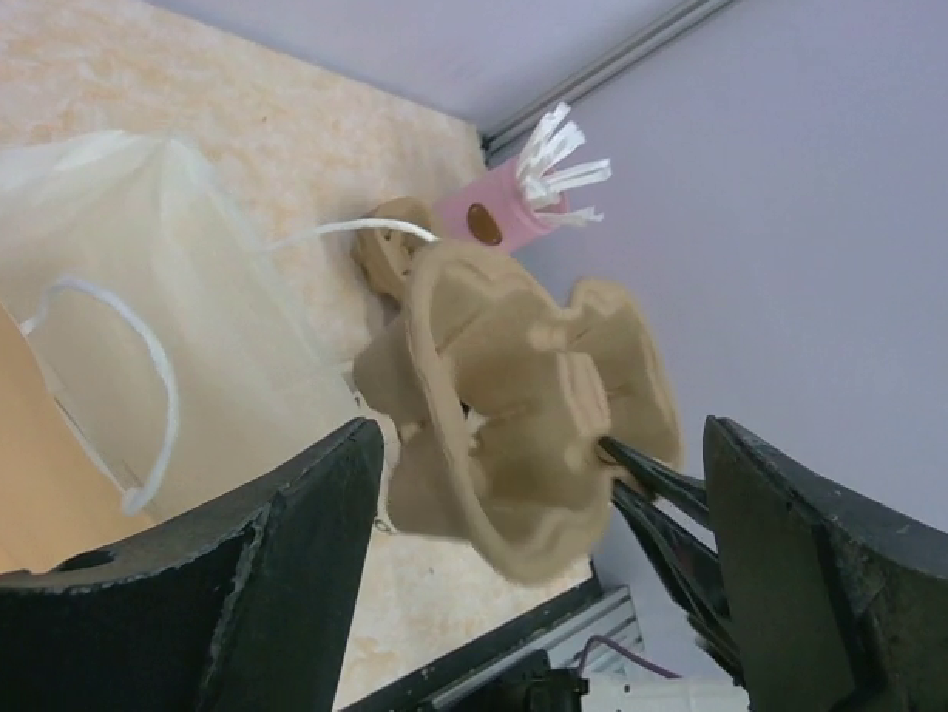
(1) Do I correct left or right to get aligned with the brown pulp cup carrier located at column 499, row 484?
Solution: left
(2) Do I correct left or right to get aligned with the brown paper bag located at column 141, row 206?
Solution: left
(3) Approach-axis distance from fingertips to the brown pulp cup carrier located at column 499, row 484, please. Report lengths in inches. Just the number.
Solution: 1.4
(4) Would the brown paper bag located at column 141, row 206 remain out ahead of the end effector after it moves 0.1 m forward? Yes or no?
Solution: Yes
